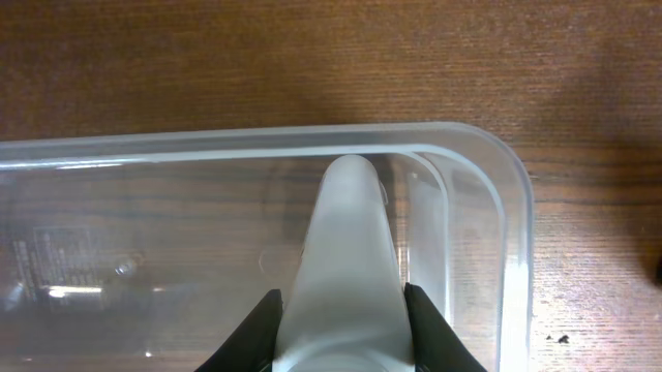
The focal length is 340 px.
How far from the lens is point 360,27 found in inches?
6.22

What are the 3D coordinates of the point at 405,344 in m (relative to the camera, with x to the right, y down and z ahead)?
(0.017, 0.034, 0.071)

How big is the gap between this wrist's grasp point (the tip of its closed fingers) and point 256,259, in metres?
0.092

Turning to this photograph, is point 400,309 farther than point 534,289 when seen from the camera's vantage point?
No

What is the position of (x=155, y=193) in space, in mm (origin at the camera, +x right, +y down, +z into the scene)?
(-90, 5, 174)

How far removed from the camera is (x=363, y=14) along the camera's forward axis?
0.515 feet

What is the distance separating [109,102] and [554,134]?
222 mm

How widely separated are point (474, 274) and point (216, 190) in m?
0.142

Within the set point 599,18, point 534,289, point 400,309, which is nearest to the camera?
point 400,309

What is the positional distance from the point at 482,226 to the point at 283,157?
0.354ft

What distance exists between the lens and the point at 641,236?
170 mm

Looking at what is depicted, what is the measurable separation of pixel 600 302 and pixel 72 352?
294 millimetres

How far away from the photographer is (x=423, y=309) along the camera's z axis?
0.256 feet

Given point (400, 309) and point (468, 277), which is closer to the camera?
point (400, 309)

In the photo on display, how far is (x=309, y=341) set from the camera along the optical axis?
7.1cm

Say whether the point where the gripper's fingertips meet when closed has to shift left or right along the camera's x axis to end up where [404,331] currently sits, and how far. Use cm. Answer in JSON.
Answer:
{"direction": "right", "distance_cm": 1.7}

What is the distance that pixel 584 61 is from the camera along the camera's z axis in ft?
0.515

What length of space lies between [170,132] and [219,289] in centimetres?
8.7

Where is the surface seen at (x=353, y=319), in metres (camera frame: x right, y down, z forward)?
(0.005, 0.029, 0.072)

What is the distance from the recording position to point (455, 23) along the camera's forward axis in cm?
15.6

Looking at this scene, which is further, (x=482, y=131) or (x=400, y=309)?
(x=482, y=131)

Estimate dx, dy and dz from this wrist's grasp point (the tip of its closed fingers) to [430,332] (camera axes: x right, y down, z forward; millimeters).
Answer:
(21, -5, -26)

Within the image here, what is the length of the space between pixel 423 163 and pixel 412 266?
0.054 metres

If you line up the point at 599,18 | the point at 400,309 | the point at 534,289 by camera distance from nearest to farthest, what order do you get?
the point at 400,309
the point at 599,18
the point at 534,289

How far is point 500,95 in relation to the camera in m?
0.161

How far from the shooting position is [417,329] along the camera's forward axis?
72mm

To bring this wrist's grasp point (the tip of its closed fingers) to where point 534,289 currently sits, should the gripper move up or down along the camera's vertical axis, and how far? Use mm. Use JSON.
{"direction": "down", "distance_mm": 21}
